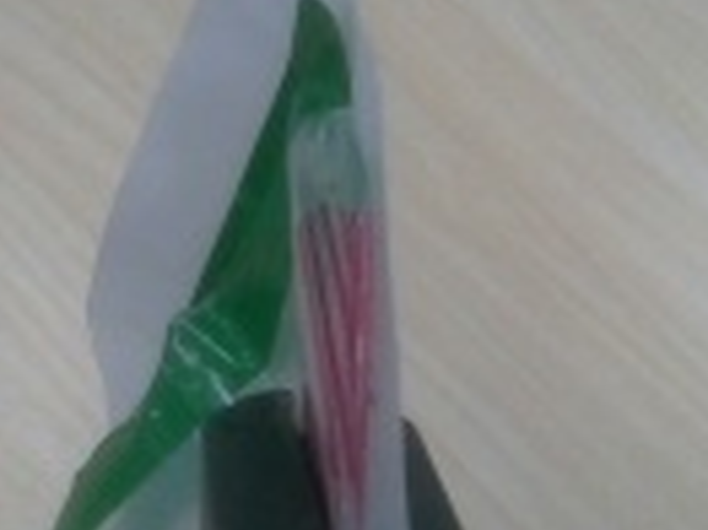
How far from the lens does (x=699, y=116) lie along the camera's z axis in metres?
0.381

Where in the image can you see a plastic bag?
(267, 267)

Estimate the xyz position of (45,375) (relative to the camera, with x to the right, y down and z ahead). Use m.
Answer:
(-0.079, 0.028, 0.292)

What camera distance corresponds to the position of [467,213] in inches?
13.54

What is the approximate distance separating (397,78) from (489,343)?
0.311ft

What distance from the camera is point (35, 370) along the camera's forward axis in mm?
292

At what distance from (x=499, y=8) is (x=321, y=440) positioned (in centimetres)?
31.8

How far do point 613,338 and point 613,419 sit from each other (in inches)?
0.99

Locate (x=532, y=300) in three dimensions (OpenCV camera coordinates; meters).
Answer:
(0.047, 0.010, 0.330)

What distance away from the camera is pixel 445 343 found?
1.040 ft

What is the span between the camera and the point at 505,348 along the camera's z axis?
1.048 ft

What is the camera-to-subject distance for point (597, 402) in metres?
0.314

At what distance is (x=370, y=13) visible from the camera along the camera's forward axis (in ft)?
1.261

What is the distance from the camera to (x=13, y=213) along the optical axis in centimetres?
31.8
